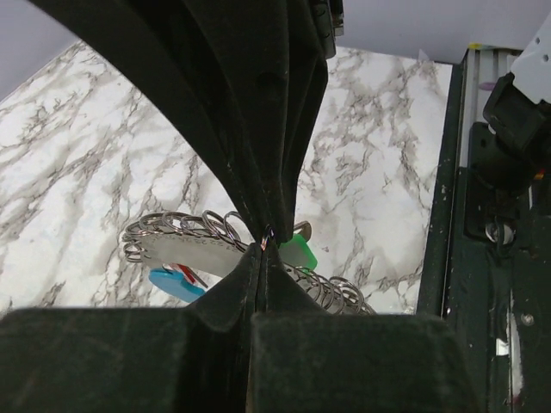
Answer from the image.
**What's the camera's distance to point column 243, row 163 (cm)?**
It's 12.4 cm away.

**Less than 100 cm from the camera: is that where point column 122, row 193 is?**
yes

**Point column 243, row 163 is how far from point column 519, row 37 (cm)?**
~67.3 cm

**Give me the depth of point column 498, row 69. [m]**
It's roughly 0.564 m from the lens.

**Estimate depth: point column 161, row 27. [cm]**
Its depth is about 7.9 cm.

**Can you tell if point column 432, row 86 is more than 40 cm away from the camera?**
yes

